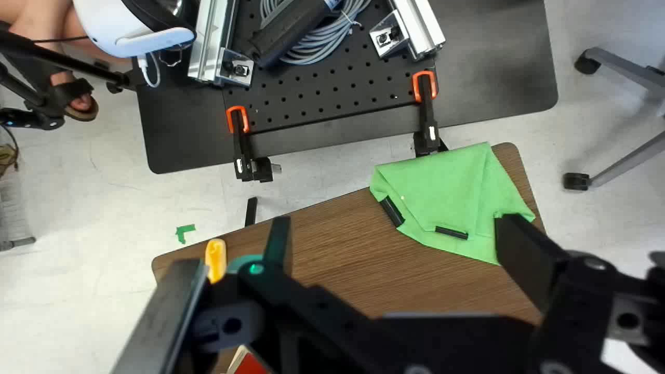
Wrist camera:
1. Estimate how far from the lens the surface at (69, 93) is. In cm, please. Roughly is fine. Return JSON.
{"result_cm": 80}
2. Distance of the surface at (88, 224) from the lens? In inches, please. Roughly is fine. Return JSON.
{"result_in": 58}
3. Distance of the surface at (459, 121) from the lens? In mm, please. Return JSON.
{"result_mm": 552}
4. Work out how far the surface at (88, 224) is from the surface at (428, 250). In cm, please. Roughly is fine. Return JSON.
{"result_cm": 140}
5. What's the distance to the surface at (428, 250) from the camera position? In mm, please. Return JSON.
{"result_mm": 603}
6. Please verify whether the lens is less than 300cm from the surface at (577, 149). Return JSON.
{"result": true}
